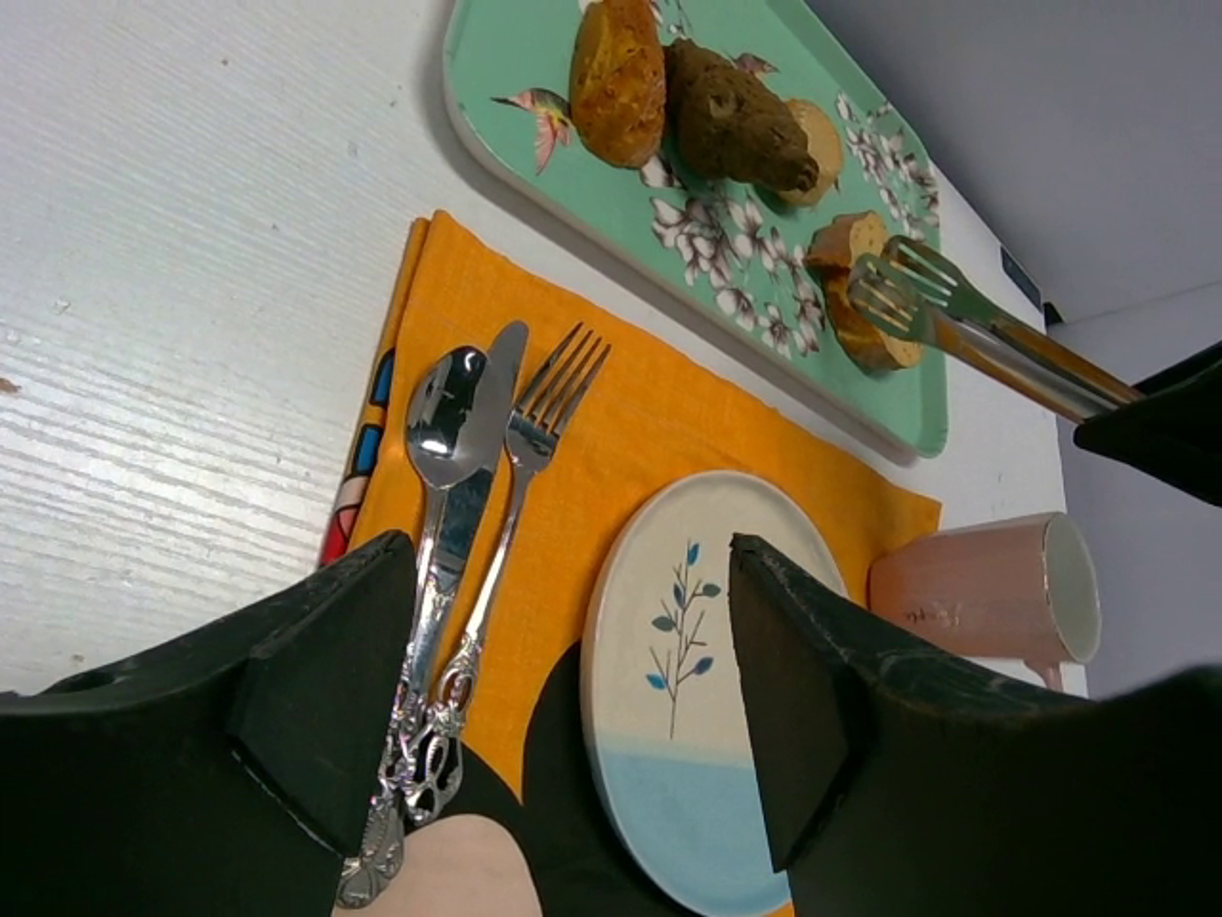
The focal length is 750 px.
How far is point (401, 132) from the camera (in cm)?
31.1
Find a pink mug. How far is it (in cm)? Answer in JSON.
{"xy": [999, 591], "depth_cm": 40.4}
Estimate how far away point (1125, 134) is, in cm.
66.7
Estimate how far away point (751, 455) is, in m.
0.41
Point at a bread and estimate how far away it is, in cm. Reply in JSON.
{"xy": [617, 75], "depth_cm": 36.6}
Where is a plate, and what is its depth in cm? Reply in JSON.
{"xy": [663, 721], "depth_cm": 33.0}
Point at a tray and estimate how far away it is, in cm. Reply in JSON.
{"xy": [722, 243], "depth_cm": 44.5}
